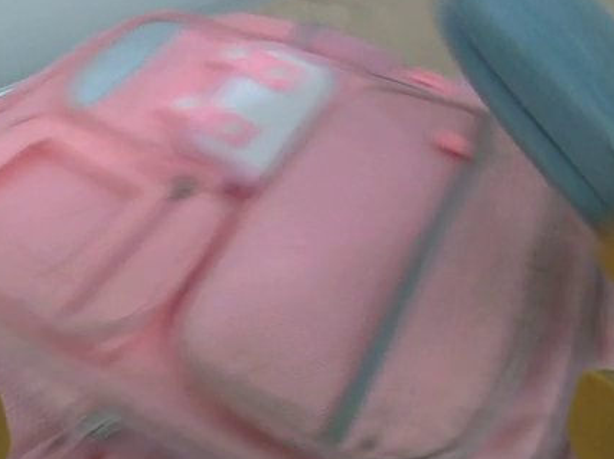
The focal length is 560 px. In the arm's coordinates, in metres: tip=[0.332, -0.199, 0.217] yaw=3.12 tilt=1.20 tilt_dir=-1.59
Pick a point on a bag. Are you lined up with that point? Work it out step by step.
Bag: at (268, 291)
Spot straight below the gripper: below the image
Offset right in the image ≈ -0.005 m
Offset up in the image ≈ 0.102 m
Image right, in the arm's axes = (cos(yaw), sin(yaw)) = (cos(3.12), sin(3.12)) = (-1.000, 0.022)
Image up, in the arm's axes = (-sin(yaw), cos(yaw)) = (-0.022, -1.000)
Move = offset right * image right + offset up * image up = -0.005 * (-1.000, 0.022) + 0.102 * (-0.022, -1.000) = (0.003, -0.102) m
New position = tip + move = (0.332, -0.199) + (0.003, -0.102) = (0.335, -0.301) m
Distance to move = sqrt(0.003^2 + (-0.102)^2) = 0.102 m
Lined up (within 0.02 m)? 0.102 >= 0.02, so no
